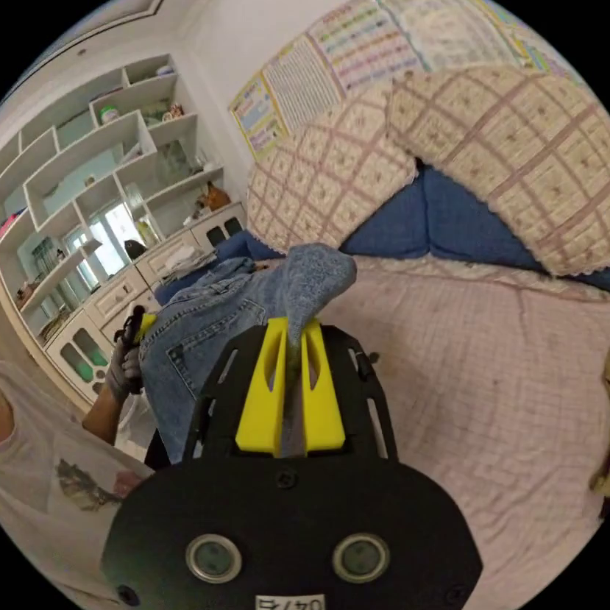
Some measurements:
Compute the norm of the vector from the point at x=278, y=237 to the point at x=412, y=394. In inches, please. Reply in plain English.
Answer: Estimated: 36.6 inches.
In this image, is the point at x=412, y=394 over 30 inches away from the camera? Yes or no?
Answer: no
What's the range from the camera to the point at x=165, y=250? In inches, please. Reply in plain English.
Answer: 53.1 inches or so.
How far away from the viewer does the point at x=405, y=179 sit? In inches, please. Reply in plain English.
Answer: Close to 22.0 inches.
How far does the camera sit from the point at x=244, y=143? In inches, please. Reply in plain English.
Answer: 56.4 inches or so.
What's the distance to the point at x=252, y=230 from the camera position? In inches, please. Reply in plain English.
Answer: Somewhere near 46.8 inches.
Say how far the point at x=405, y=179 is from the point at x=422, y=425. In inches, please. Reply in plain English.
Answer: 26.8 inches or so.
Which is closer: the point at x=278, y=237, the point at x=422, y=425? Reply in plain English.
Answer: Pretty sure it's the point at x=422, y=425.
